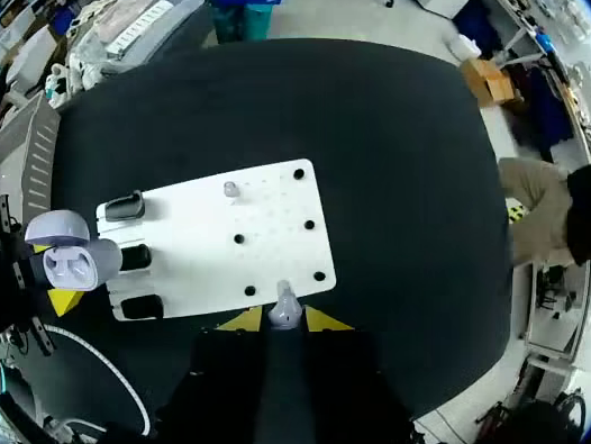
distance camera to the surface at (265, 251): 10 in
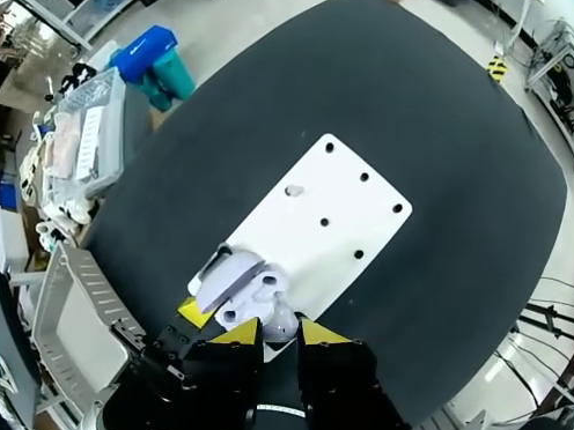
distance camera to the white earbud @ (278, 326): 4 in
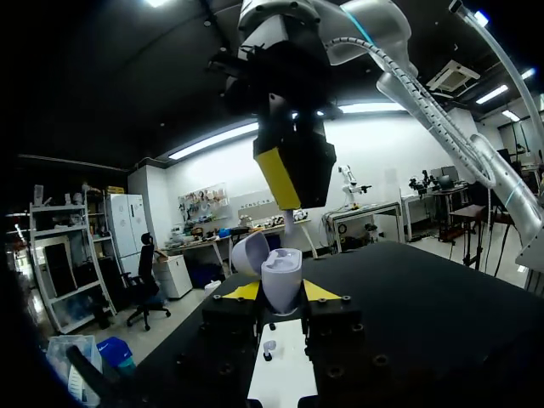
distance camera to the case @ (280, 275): 4 in
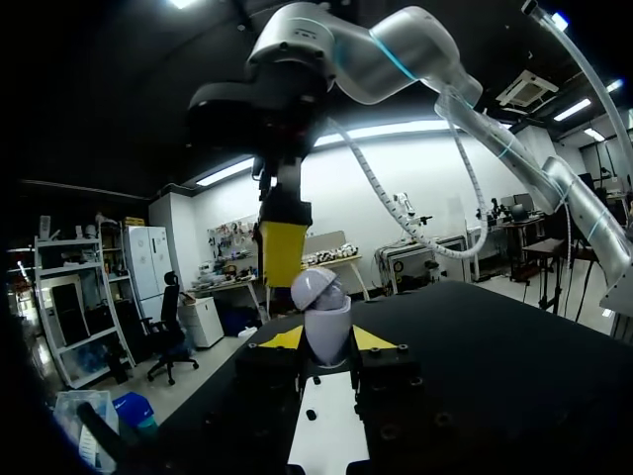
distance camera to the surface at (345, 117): 103 in
